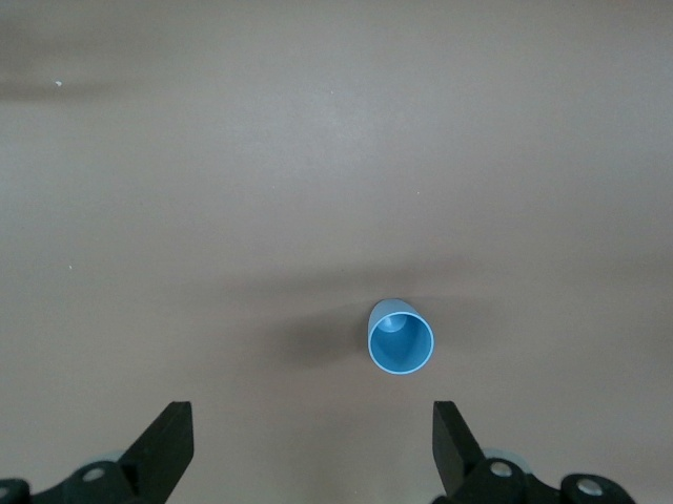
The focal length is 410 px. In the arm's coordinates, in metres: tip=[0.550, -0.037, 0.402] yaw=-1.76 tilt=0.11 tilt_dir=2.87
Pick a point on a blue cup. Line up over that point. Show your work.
Blue cup: pixel (400, 340)
Where the gripper would land: (334, 244)
Gap right in the picture ≈ 0.087 m
Gap up in the picture ≈ -0.132 m
Picture right, in the arm's axes = (cos(yaw), sin(yaw)) = (cos(-1.76), sin(-1.76)) = (-0.188, -0.982)
Picture up, in the arm's axes = (-sin(yaw), cos(yaw)) = (0.982, -0.188)
Move = gap right * picture right + gap up * picture up = 0.087 * (-0.188, -0.982) + (-0.132) * (0.982, -0.188) = (-0.146, -0.061) m
New position = tip + move = (0.550, -0.037) + (-0.146, -0.061) = (0.404, -0.098) m
Length of the move = sqrt((-0.146)^2 + (-0.061)^2) = 0.158 m
Lined up before the move (within 0.02 m)? 0.158 >= 0.02, so no
